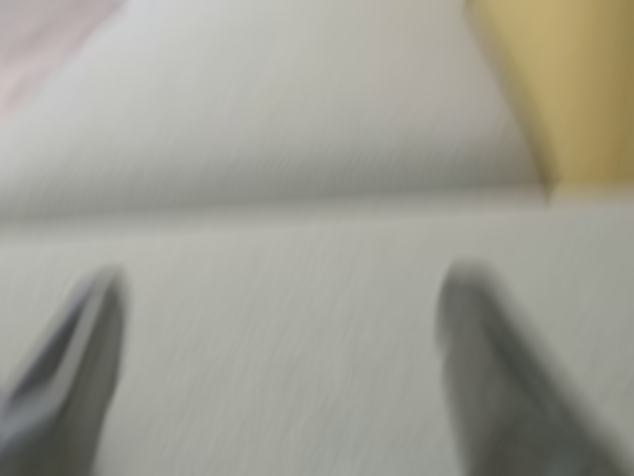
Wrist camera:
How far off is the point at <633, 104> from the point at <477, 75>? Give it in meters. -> Roughly 0.23 m.
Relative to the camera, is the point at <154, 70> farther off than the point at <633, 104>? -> Yes.
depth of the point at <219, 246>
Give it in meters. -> Roughly 0.47 m.
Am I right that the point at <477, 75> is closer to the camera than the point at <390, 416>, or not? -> No.
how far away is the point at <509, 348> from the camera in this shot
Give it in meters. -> Roughly 0.09 m.
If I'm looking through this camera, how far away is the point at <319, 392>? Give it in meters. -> Roughly 0.33 m.
